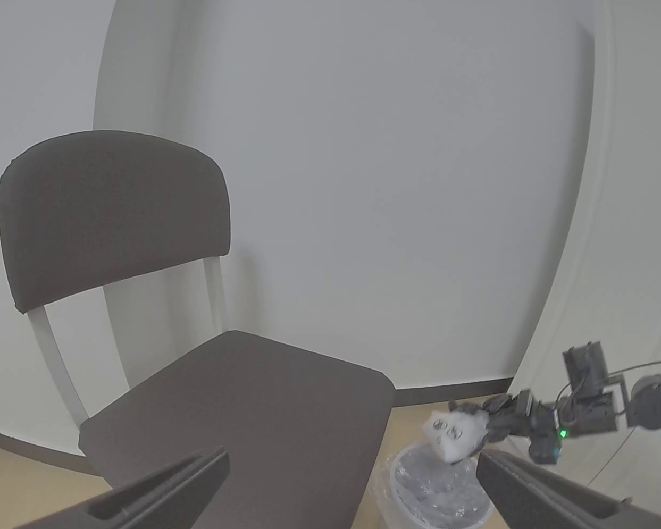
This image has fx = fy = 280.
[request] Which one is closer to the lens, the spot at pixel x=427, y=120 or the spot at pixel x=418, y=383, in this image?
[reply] the spot at pixel x=427, y=120
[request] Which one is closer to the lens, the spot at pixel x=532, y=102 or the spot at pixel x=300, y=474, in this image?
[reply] the spot at pixel x=300, y=474
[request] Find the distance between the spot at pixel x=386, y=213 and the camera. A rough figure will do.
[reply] 738 millimeters
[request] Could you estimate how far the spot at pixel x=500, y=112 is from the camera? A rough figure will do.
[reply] 695 millimeters
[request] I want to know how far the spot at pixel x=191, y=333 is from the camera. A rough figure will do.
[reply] 733 millimeters
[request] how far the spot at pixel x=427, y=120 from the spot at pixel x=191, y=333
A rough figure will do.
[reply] 876 millimeters
